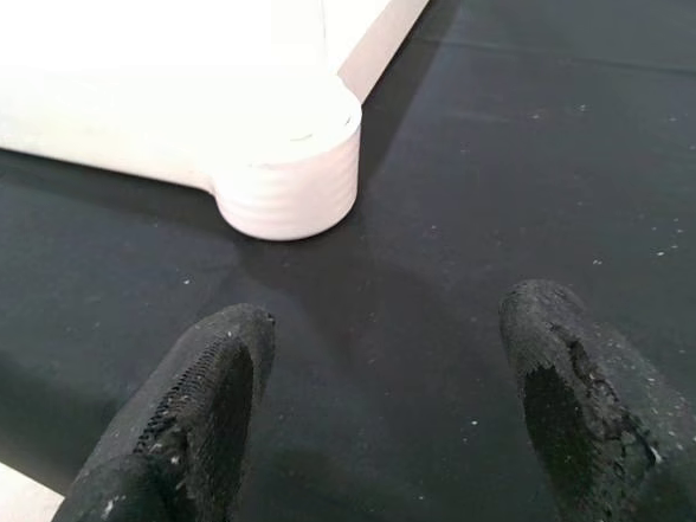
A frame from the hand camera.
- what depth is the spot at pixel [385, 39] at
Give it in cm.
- 25.5 centimetres
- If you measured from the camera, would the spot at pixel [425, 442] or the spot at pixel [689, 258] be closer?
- The spot at pixel [425, 442]
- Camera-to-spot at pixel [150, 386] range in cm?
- 6.9 centimetres
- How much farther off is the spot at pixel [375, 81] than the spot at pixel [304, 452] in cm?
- 11.7 centimetres
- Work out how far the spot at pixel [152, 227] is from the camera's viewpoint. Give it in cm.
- 19.5 centimetres
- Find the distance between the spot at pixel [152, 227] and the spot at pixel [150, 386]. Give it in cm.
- 14.0 centimetres
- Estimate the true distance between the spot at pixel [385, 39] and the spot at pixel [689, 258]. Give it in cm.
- 17.7 centimetres
